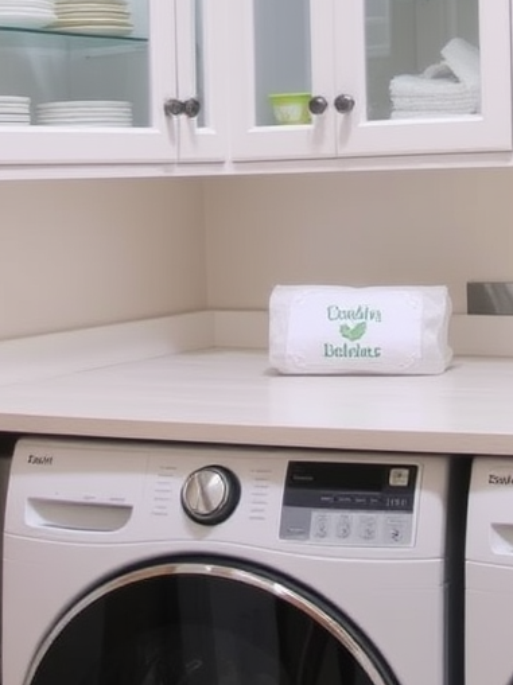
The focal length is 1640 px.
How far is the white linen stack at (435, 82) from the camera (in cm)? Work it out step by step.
Edges: (389, 81), (480, 81)
Actual size ≈ 14.4 cm
Apparent size = 480 - 389 = 91 px
Depth = focal length * actual size / apparent size = 1640 * 14.4 / 91 = 259.5 cm
